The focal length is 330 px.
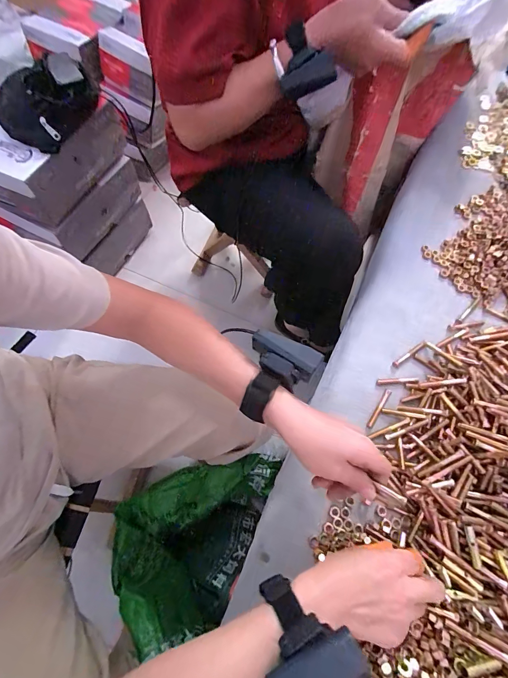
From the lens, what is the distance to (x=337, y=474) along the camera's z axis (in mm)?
304

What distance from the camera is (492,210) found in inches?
23.12

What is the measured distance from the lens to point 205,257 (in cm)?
101.6

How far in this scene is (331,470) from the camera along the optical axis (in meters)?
0.302

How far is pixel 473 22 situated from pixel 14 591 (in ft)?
2.893

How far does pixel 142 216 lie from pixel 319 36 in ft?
2.227

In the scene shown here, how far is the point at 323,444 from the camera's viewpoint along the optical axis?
0.301 m

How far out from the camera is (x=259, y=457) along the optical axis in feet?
1.887

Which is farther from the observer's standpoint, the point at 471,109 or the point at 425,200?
the point at 471,109

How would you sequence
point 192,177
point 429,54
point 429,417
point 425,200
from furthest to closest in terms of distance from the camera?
point 192,177
point 425,200
point 429,54
point 429,417

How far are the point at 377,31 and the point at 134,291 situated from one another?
448mm

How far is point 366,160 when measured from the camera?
611mm

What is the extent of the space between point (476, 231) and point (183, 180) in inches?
21.39

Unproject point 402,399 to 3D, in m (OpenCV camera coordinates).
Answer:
(0.199, 0.083, 0.446)

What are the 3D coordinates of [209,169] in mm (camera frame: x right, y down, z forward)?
(-83, -314, 636)

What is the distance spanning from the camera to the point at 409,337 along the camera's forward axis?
18.87 inches

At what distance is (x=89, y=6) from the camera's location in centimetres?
101.1

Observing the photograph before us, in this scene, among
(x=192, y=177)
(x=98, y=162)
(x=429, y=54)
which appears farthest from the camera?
(x=98, y=162)

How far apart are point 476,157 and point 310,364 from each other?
0.607 meters

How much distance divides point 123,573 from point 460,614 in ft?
1.579

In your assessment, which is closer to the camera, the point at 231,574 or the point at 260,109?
the point at 260,109

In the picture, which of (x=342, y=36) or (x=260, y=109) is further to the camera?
(x=260, y=109)

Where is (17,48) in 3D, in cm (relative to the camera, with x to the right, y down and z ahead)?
(-82.4, -100.6, 118.8)
